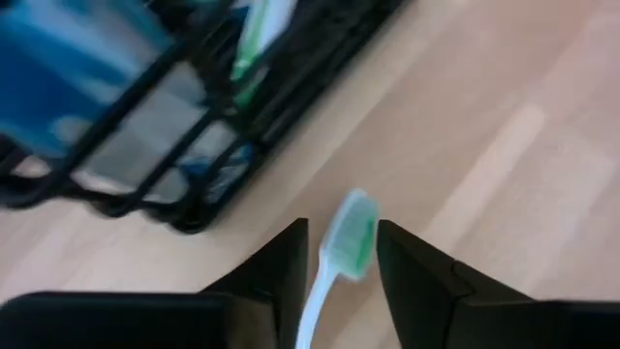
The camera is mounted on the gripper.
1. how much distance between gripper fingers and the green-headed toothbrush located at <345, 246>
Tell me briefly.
The distance separating the green-headed toothbrush located at <345, 246> from the fingertips is 0.006 m.
